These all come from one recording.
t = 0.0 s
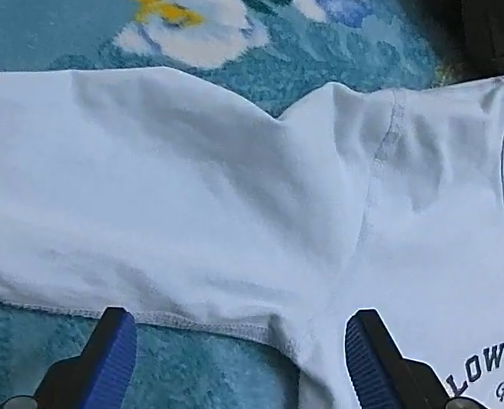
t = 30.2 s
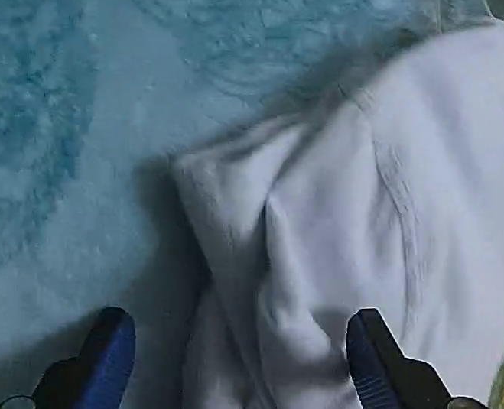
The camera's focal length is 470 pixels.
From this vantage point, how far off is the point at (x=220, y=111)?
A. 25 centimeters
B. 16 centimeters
B
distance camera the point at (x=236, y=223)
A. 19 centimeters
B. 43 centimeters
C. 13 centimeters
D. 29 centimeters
C
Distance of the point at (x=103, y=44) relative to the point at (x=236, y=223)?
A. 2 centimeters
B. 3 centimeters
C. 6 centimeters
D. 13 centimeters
C
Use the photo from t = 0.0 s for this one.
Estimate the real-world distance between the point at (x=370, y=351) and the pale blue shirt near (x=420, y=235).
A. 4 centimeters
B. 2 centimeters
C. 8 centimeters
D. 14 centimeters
D
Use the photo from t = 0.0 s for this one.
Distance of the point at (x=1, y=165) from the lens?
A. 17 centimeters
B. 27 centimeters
A
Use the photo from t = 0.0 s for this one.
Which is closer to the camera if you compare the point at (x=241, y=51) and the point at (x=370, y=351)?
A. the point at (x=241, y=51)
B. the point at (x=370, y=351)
B
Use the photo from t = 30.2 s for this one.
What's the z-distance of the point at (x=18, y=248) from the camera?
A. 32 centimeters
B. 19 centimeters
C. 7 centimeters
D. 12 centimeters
D
